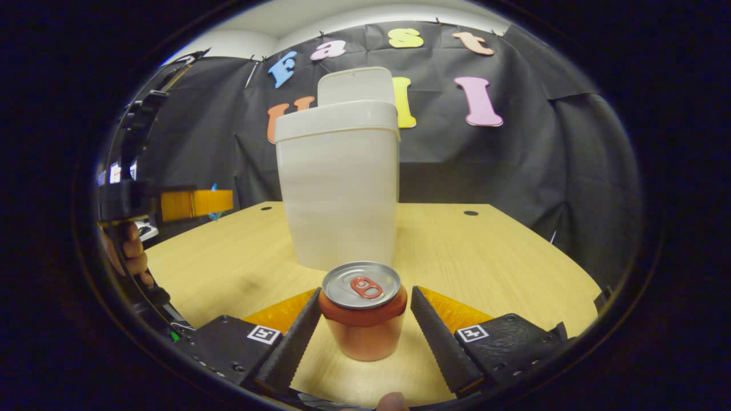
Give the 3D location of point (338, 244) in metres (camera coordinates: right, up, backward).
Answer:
(-0.048, -0.057, -0.293)

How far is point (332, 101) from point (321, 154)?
0.256 m

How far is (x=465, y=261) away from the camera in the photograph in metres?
0.305

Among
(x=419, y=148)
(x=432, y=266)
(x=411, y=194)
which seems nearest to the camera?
(x=432, y=266)

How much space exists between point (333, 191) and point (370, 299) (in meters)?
0.186

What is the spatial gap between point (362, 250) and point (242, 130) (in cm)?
118.4

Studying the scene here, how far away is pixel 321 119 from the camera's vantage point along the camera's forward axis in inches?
8.62

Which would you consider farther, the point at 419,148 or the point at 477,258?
the point at 419,148

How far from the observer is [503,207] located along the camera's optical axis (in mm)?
643

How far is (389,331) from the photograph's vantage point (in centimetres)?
11.2

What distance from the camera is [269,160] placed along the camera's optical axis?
2.834 ft

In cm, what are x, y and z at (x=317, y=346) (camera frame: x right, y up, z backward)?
(-5.8, -17.2, -14.7)

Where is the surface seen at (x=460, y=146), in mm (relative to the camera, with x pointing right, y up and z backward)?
(368, 299, -612)

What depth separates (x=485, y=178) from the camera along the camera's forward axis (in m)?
0.632

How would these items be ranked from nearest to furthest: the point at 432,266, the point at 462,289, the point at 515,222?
1. the point at 462,289
2. the point at 432,266
3. the point at 515,222

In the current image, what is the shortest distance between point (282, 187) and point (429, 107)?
0.677 meters

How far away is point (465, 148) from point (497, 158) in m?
0.153

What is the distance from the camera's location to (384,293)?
12.0 cm

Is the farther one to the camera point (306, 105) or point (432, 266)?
point (306, 105)

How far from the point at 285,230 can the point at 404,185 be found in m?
0.498

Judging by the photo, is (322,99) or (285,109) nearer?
(322,99)

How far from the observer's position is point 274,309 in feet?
0.320

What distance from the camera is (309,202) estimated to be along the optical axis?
274 millimetres
